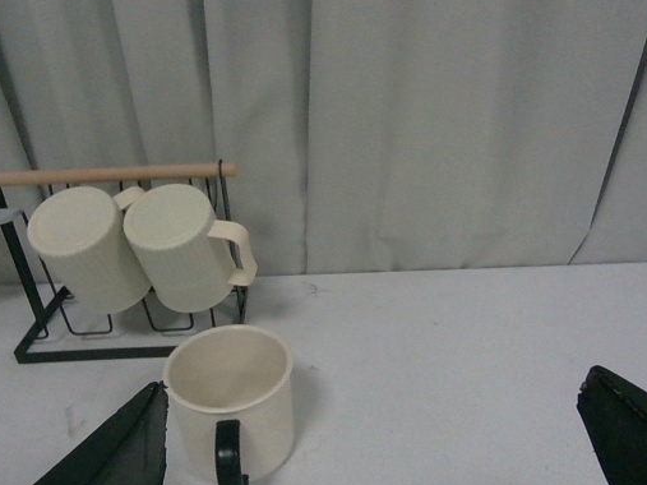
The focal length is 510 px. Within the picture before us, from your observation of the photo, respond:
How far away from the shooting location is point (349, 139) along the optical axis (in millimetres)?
523

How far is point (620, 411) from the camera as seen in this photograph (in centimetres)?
8.4

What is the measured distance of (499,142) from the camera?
53.4 centimetres

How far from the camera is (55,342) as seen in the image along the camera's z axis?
514mm

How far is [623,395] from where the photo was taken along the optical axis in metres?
0.084

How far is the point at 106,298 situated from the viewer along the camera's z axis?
17.62 inches

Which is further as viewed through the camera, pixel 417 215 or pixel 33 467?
pixel 417 215

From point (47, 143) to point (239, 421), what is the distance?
38.4cm

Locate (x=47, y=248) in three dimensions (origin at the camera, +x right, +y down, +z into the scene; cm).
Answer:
(-22.5, 0.5, 40.7)

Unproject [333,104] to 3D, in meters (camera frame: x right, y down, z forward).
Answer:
(0.010, -0.134, 0.502)

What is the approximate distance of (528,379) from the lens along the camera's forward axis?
1.518 ft

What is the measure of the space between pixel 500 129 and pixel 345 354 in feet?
0.909

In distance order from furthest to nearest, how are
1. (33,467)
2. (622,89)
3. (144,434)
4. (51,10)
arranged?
(622,89) > (51,10) > (33,467) > (144,434)

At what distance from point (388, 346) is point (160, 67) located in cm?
34.4

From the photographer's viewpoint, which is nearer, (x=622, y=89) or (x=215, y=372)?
(x=215, y=372)

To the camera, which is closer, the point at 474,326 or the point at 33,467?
the point at 33,467

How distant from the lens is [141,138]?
0.527 m

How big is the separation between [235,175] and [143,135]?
3.99 inches

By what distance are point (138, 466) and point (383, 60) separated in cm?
45.9

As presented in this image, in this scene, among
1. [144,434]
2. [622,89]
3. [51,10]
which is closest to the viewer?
[144,434]

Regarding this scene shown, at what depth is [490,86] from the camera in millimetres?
500

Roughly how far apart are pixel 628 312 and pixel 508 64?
11.64 inches

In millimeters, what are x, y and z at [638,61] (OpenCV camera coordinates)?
(299, -171, 495)
